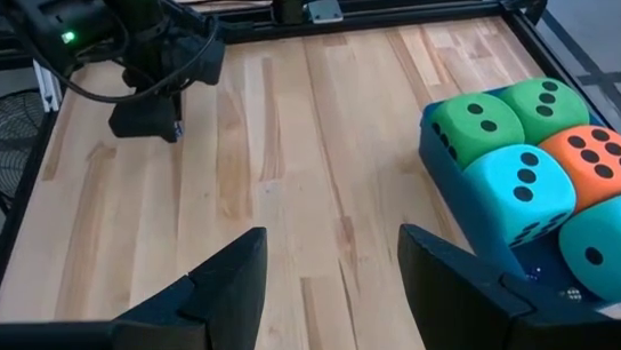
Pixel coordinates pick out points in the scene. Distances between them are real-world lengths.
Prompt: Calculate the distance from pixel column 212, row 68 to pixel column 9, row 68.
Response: ~42.3 cm.

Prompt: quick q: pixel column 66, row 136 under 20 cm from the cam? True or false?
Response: False.

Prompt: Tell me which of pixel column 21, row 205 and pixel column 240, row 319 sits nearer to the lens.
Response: Pixel column 240, row 319.

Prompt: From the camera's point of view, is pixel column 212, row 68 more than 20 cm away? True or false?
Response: True.

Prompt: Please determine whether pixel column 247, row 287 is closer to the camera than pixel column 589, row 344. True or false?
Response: False.

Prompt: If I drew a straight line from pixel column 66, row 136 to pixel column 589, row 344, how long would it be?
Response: ~60.0 cm.

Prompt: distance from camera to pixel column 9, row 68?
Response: ~59.4 cm.

